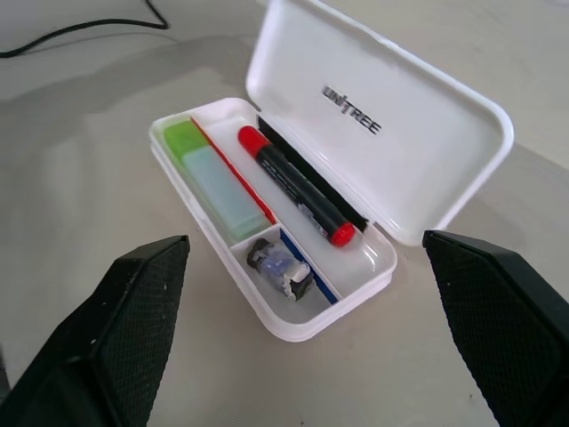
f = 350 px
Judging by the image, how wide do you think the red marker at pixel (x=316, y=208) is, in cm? Somewhere near 1.6 centimeters.
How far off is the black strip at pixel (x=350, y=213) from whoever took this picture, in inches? Its depth is about 8.9 inches.
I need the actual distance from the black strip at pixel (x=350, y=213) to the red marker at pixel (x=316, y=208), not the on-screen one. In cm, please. Close to 2.2 centimeters.
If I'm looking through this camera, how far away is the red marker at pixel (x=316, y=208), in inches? I'd estimate 8.9 inches.
